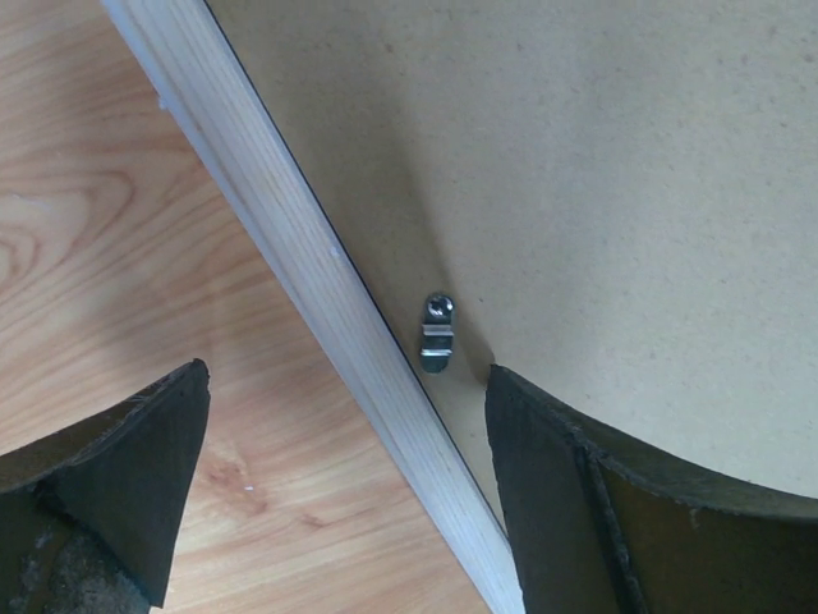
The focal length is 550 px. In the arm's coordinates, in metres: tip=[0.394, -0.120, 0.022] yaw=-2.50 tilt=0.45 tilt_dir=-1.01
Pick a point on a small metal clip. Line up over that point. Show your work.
Small metal clip: pixel (436, 351)
Spot straight below the gripper: (344, 363)
Gap right in the picture: about 0.026 m
Gap up in the picture: about 0.004 m
Picture right, in the arm's axes = (cos(yaw), sin(yaw)) = (cos(-2.50), sin(-2.50)) = (-0.801, -0.598)
Picture up, in the arm's axes = (-sin(yaw), cos(yaw)) = (0.598, -0.801)
Move = gap right * picture right + gap up * picture up = 0.026 * (-0.801, -0.598) + 0.004 * (0.598, -0.801) = (-0.018, -0.019) m
Target = tip + move = (0.394, -0.120) + (-0.018, -0.019) = (0.376, -0.139) m
Distance to move = sqrt((-0.018)^2 + (-0.019)^2) = 0.026 m
Lined up already (within 0.02 m)? 0.026 >= 0.02, so no
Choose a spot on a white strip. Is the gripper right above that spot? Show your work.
White strip: pixel (169, 28)
Spot straight below the gripper: (344, 363)
Gap right in the picture: about -0.038 m
Gap up in the picture: about 0.083 m
Picture right, in the arm's axes = (cos(yaw), sin(yaw)) = (cos(-2.50), sin(-2.50)) = (-0.801, -0.598)
Picture up, in the arm's axes = (-sin(yaw), cos(yaw)) = (0.598, -0.801)
Move = gap right * picture right + gap up * picture up = -0.038 * (-0.801, -0.598) + 0.083 * (0.598, -0.801) = (0.080, -0.044) m
Target = tip + move = (0.394, -0.120) + (0.080, -0.044) = (0.474, -0.164) m
Distance to move = sqrt(0.080^2 + (-0.044)^2) = 0.091 m
Lined up (within 0.02 m)? 0.091 >= 0.02, so no
